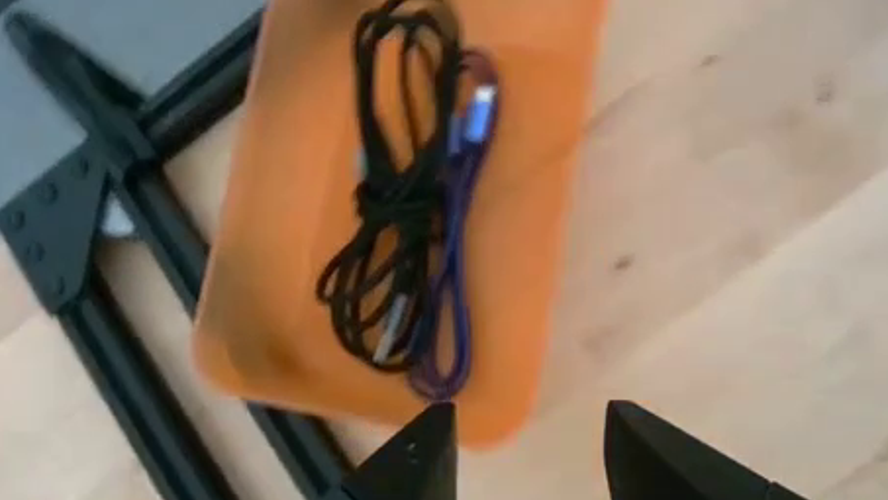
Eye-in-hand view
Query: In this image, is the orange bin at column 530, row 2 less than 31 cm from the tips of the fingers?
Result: yes
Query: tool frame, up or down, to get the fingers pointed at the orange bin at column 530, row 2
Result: up
